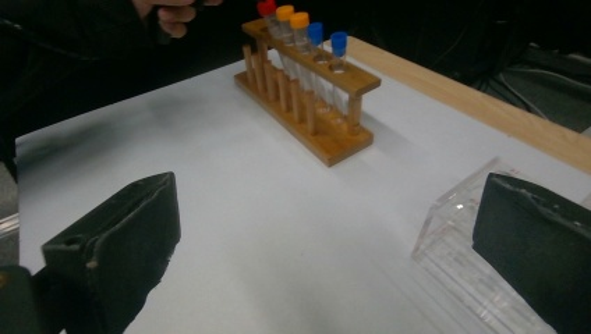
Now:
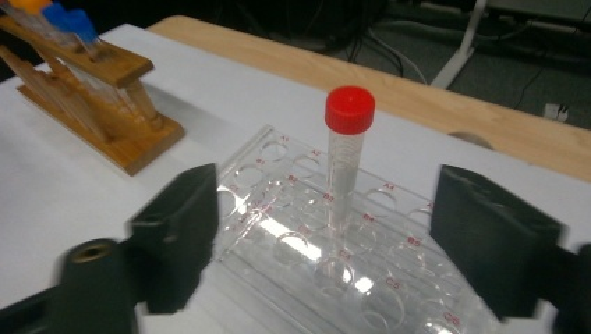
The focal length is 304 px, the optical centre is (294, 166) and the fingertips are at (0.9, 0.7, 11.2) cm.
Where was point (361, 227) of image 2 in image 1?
out of view
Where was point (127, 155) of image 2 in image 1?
[330, 149]
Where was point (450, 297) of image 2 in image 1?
out of view
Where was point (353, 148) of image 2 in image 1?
out of view
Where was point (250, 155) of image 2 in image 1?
[478, 180]
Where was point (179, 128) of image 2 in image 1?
[371, 137]
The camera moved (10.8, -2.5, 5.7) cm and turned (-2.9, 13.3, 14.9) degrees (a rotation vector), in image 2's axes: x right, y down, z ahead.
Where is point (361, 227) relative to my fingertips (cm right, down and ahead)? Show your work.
Match in image 1: out of view, so can't triangulate
Depth ≈ 15.3 cm
Right of the camera = (x - centre x) · depth / focal length = (361 - 294) · 15.3 / 304 = 3.4 cm
Down from the camera = (y - centre y) · depth / focal length = (227 - 166) · 15.3 / 304 = 3.1 cm
From the fingertips = (right, down, depth) - fingertips = (3.4, 3.1, 15.3) - (0.9, 0.7, 11.2) = (2.5, 2.4, 4.1) cm
Between the fingers? no
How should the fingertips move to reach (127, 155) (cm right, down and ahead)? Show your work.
Match in image 1: (330, 149)
Lens distortion: small
Corrected for the turn = (330, 149) rotated by (2.9, -13.3, -14.9) degrees = (252, 134)
Parallax in x = 252 - 127 = 125 px
Pixels from centre = 252 - 294 = -42 px
Depth = (focal length · move right - pixels from centre · move ahead) / parallax = (304 · 10.8 - (-42) · 5.7) / 125 = (3283.2 - (-239.4)) / 125 = 3522.6 / 125 = 28.2 cm
Right of the camera = (x - centre x) · depth / focal length = (127 - 294) · 28.2 / 304 = -15.5 cm
Down from the camera = (y - centre y) · depth / focal length = (155 - 166) · 28.2 / 304 = -1.0 cm
From the fingertips = (right, down, depth) - fingertips = (-15.5, -1.0, 28.2) - (0.9, 0.7, 11.2) = (-16.4, -1.7, 17.0) cm
Between the fingers? no
